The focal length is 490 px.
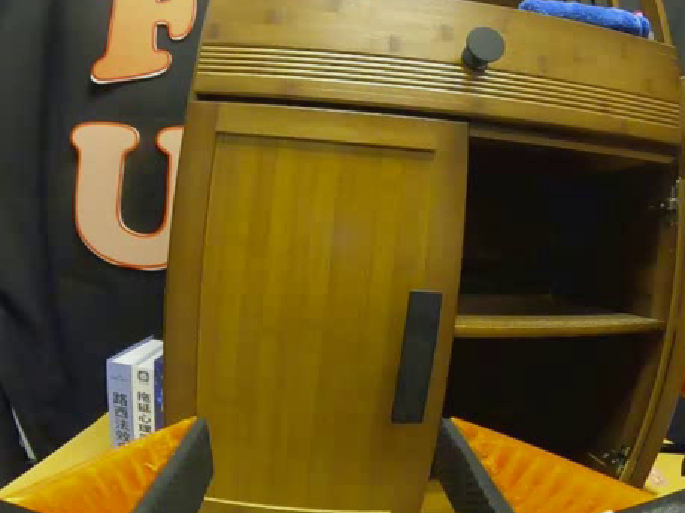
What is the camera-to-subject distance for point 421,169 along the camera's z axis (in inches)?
16.95

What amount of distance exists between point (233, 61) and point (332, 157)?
0.146m

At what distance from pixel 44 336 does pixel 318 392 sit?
2.563 ft

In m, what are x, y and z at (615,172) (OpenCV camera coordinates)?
(0.365, -0.115, 0.553)

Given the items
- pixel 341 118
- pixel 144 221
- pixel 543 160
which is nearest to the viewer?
pixel 341 118

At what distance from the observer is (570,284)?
714mm

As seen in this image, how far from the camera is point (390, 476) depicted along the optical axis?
1.479 feet

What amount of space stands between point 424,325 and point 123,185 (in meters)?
0.670

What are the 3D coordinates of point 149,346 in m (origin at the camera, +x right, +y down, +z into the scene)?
(-0.282, 0.159, 0.660)

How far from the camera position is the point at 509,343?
32.40 inches

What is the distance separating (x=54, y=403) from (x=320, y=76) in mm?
1024

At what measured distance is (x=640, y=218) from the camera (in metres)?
0.517

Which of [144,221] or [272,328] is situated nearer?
[272,328]

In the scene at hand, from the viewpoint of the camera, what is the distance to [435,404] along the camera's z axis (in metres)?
0.448

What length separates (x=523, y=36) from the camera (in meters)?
0.426

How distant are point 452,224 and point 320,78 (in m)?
0.201

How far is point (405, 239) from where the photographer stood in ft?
1.432

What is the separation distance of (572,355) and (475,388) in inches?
8.11

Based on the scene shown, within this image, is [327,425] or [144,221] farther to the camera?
[144,221]

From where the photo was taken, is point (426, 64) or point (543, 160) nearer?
point (426, 64)

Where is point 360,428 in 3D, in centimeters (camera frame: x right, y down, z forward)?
(1.8, 19.5, 44.7)

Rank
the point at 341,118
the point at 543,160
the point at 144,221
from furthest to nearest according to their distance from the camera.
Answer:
the point at 144,221
the point at 543,160
the point at 341,118

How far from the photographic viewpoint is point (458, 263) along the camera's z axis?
1.449 feet
